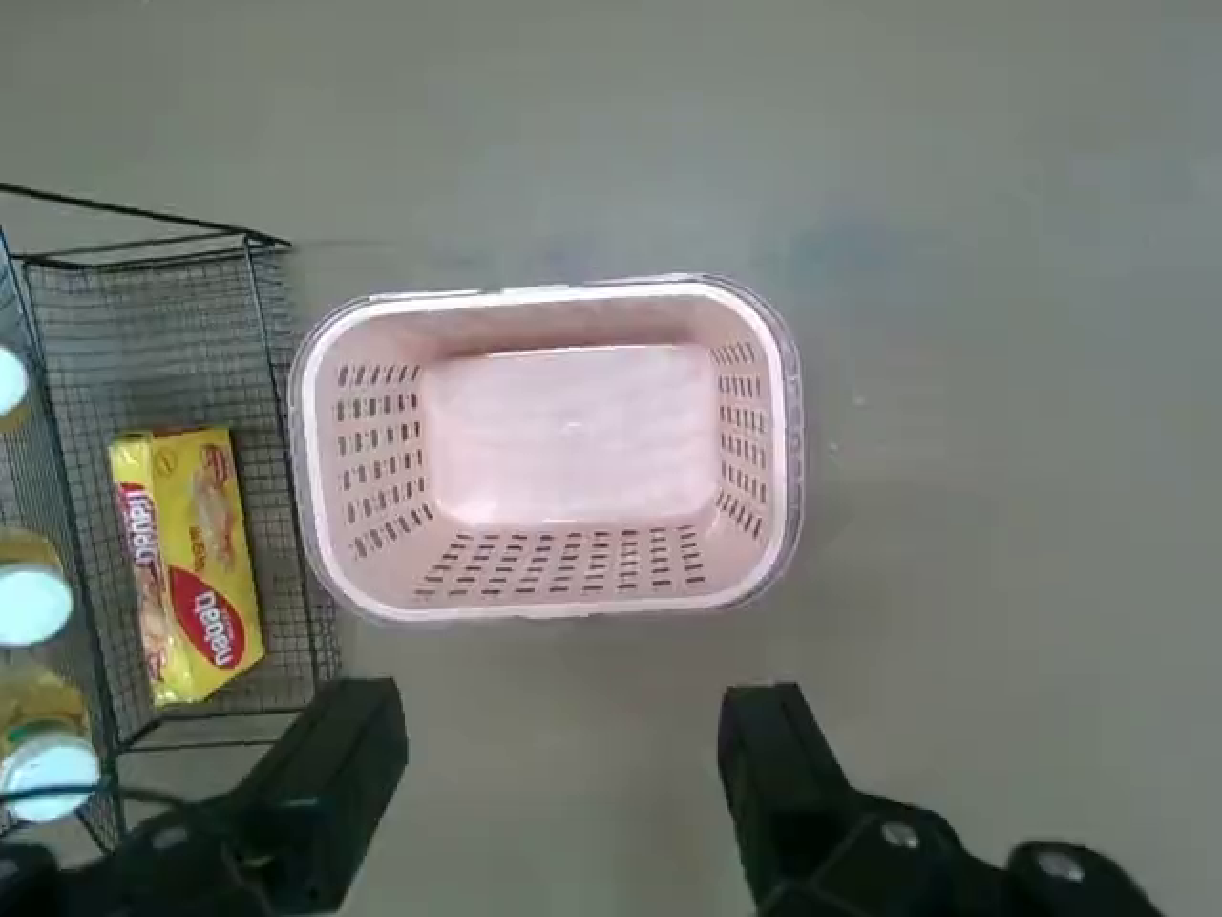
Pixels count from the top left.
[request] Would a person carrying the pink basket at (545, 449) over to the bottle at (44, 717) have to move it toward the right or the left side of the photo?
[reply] left
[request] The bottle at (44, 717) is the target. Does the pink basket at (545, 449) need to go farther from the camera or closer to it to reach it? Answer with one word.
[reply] closer
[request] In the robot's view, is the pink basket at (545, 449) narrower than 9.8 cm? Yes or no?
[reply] no
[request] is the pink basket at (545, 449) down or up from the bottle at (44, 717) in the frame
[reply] up
